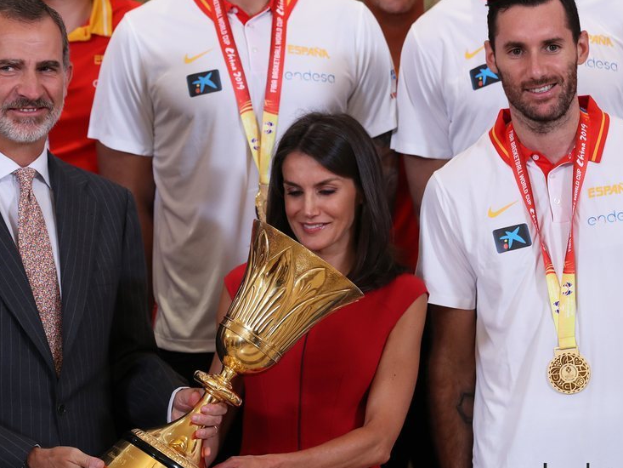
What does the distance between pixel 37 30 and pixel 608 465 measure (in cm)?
178

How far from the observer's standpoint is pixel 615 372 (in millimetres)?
2872

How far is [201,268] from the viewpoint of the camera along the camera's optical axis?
3699 mm

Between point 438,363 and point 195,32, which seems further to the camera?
point 195,32

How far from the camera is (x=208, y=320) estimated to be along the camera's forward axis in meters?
3.68

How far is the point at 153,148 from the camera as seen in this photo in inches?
149

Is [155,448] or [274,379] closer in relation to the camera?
[155,448]

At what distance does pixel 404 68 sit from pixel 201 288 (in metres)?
0.98

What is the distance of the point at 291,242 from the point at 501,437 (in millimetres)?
824

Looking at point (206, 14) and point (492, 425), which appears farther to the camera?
point (206, 14)

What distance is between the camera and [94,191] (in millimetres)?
2777

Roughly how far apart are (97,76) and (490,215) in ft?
5.88

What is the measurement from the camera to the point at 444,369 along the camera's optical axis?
10.1ft

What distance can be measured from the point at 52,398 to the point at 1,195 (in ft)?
1.60

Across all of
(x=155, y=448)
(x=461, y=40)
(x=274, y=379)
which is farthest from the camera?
(x=461, y=40)

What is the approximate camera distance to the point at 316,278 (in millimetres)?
2535

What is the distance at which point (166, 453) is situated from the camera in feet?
7.83

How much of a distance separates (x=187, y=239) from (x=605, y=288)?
142 centimetres

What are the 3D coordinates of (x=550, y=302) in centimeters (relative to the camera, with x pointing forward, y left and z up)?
(289, -61, -17)

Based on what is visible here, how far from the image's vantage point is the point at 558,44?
119 inches

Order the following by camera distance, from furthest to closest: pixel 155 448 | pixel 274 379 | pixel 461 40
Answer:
pixel 461 40 → pixel 274 379 → pixel 155 448

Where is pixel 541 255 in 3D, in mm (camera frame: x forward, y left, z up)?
(2931, -593, -56)

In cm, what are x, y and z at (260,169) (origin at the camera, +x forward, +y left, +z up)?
(353, 16, 20)
